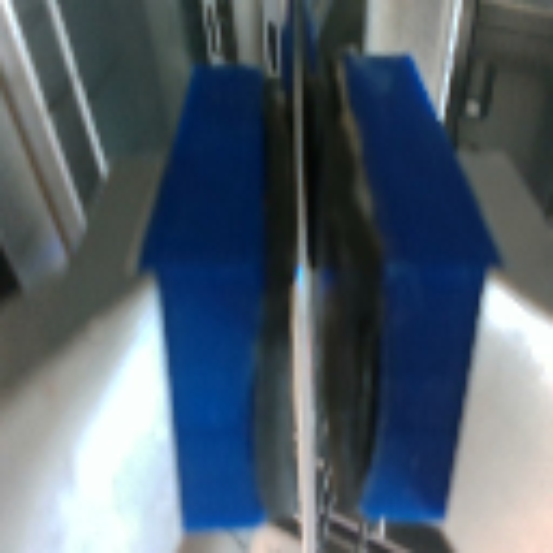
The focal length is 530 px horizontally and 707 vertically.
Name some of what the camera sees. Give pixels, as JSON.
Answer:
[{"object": "handle", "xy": [300, 183]}]

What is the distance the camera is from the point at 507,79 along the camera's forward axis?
285 mm

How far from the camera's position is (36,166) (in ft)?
0.422

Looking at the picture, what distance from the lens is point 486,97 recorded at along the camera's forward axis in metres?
0.283

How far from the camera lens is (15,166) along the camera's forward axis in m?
0.129

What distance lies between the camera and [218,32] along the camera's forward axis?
0.645 ft

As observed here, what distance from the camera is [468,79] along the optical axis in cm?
28.7

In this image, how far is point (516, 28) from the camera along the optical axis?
284 mm
